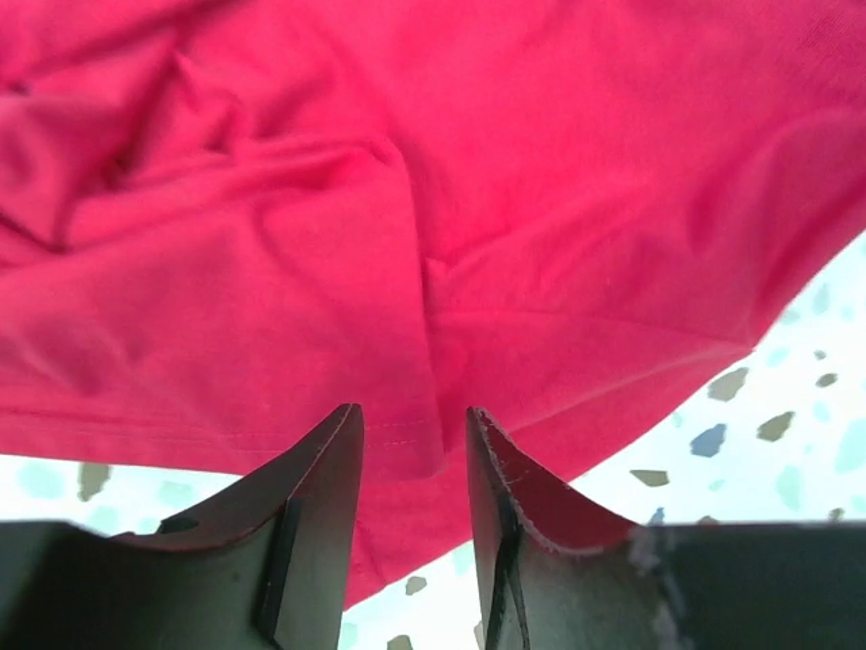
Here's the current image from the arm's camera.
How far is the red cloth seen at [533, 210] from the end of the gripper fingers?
4.2 in.
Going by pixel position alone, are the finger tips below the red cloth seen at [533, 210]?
Yes.
